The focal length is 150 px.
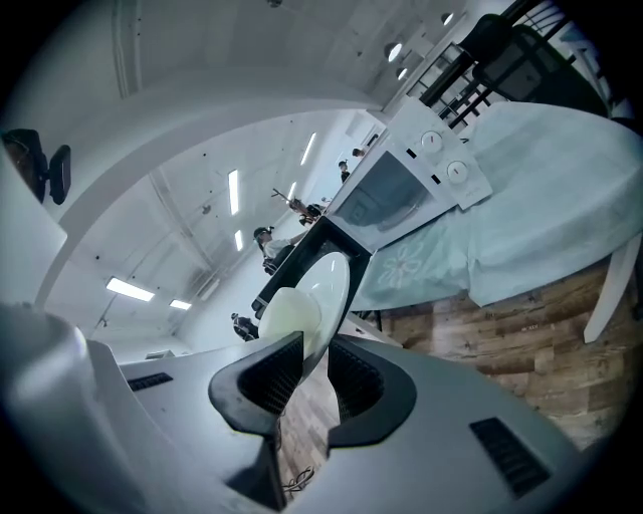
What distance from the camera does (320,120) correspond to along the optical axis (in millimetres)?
3958

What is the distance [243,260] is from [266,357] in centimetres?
588.8

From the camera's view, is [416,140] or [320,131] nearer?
[416,140]

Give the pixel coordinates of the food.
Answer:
(287, 315)

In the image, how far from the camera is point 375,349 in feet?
0.25

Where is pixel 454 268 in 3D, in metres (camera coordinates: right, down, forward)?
(0.253, 0.021, 0.229)

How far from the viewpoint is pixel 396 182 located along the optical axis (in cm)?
33.6

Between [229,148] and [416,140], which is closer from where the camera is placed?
[416,140]

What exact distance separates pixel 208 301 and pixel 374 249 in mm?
5919

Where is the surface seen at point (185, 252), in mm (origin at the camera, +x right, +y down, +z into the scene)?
(-3518, -128, 3223)

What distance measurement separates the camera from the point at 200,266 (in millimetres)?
4042

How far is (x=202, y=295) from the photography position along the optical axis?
175.64 inches

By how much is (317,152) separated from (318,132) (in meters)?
0.73

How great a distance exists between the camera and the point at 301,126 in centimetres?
375.2

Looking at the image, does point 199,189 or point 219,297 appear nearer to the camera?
point 199,189

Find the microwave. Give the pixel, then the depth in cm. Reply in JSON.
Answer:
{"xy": [404, 191], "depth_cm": 34.3}

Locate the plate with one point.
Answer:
(329, 281)

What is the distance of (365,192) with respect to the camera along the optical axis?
1.324 ft

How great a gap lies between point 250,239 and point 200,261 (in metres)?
1.97

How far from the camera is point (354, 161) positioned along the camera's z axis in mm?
4506
